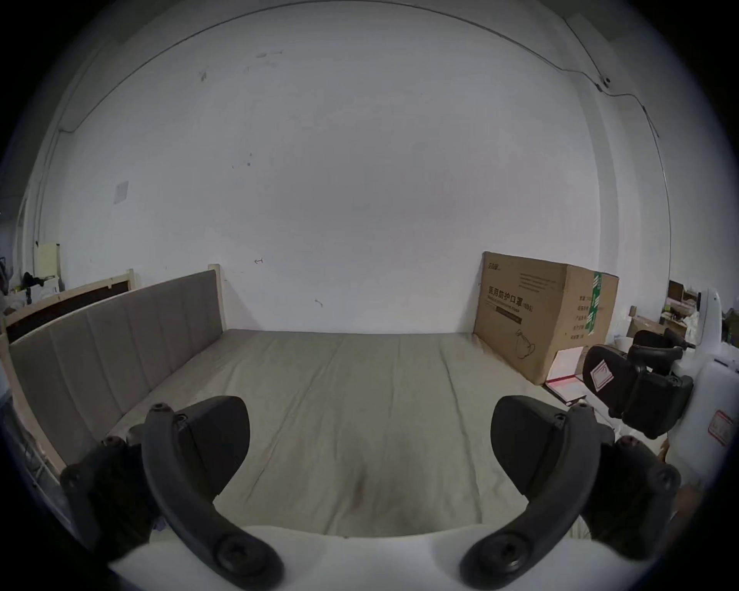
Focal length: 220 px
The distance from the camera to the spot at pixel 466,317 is 1228 mm.
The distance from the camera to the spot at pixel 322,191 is 1003 mm.
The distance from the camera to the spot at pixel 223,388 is 604 mm.
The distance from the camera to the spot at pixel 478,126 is 938 mm.
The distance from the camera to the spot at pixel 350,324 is 1180 mm.
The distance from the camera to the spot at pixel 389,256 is 1109 mm.
